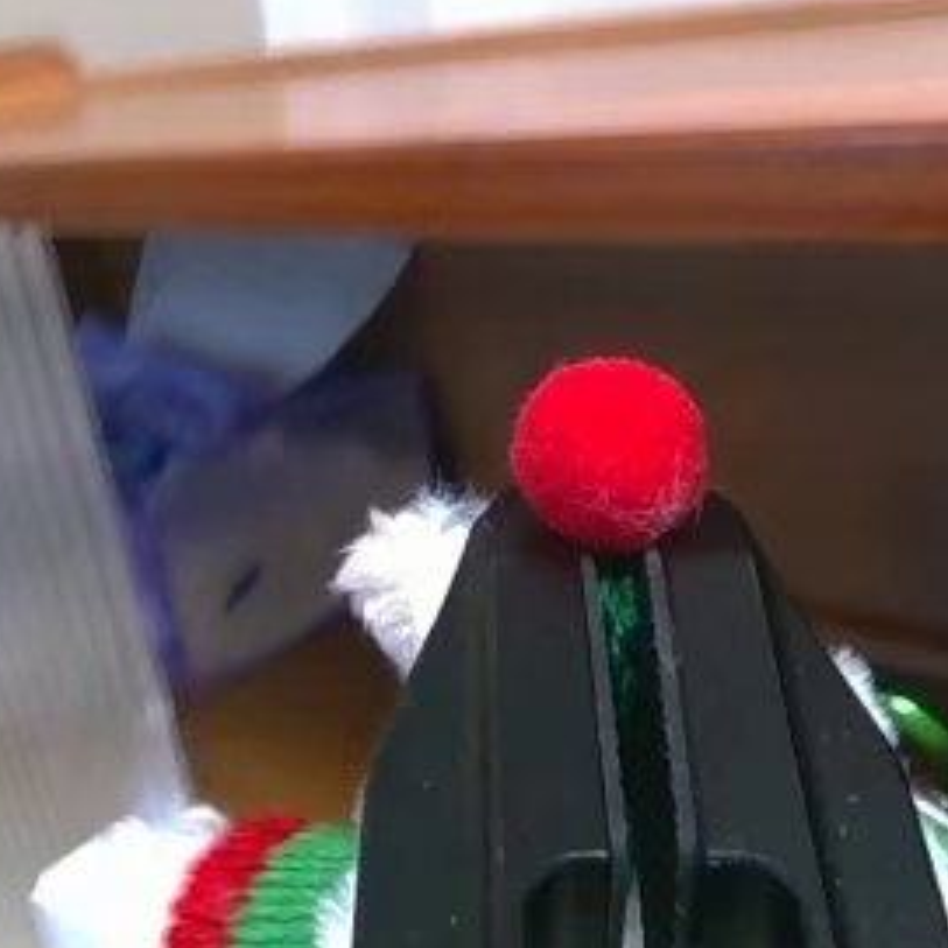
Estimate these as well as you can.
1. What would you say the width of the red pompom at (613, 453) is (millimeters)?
To grasp the red pompom at (613, 453), the gripper must open about 13 millimeters.
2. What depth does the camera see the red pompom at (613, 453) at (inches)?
The red pompom at (613, 453) has a depth from the camera of 3.5 inches.
